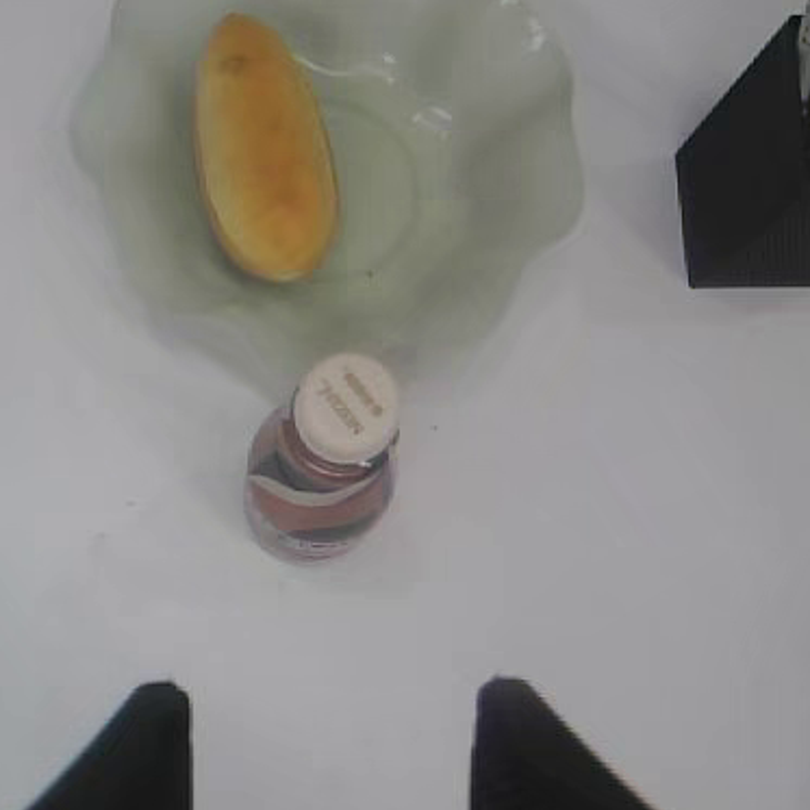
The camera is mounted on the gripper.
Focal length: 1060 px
How far are the tips of the gripper jaws from the pen holder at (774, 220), in cm?
Answer:
40.0
what depth is the bread at
Answer in cm.
Answer:
43.9
How should I move — left/right, up/down — so the gripper aims at the bread, in cm?
Answer:
left: 2.4, up: 3.1
